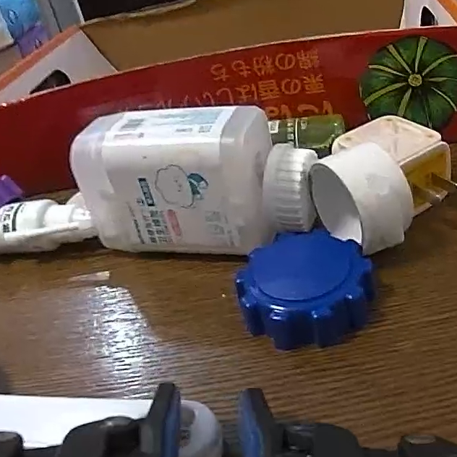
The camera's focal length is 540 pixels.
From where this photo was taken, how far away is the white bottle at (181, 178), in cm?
About 22.1 cm from the camera.
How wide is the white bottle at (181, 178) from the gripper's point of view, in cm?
Maybe 6.5 cm.
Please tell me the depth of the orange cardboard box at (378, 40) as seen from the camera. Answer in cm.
The camera is 25.0 cm from the orange cardboard box at (378, 40).
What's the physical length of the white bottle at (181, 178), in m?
0.104 m end to end.
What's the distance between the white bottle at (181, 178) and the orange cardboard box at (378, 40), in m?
I get 0.131 m.
